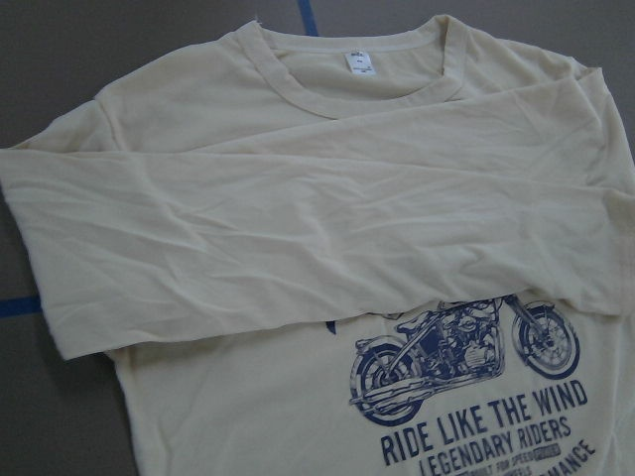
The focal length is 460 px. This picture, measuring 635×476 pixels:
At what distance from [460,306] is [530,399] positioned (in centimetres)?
7.4

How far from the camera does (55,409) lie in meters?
0.25

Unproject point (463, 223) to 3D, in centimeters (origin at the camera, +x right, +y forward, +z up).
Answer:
(10.7, 33.9, 1.3)

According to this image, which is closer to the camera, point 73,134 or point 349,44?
point 73,134

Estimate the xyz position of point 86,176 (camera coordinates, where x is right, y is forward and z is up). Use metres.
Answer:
(-0.147, 0.294, 0.041)

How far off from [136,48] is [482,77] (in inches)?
10.98

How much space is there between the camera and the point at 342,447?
26.5cm

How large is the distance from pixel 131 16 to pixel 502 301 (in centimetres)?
34.1

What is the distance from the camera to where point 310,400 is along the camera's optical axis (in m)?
0.27

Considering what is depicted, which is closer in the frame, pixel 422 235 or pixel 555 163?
pixel 422 235

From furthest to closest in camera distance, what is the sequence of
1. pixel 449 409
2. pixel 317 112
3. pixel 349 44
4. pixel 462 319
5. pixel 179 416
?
pixel 349 44 → pixel 317 112 → pixel 462 319 → pixel 449 409 → pixel 179 416

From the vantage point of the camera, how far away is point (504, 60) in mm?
406

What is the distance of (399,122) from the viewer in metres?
0.36

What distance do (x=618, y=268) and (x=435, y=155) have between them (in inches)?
6.70

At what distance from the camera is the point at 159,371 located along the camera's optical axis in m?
0.27

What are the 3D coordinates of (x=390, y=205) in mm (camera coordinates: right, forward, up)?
(52, 334, 25)

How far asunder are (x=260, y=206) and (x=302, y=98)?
0.10 meters

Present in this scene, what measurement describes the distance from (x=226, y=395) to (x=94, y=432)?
72 millimetres

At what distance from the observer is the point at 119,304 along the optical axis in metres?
0.27

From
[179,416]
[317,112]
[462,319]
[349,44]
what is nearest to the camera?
[179,416]

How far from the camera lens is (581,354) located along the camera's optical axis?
0.33 meters

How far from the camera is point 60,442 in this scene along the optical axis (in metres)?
0.24

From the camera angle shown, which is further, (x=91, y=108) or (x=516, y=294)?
(x=516, y=294)
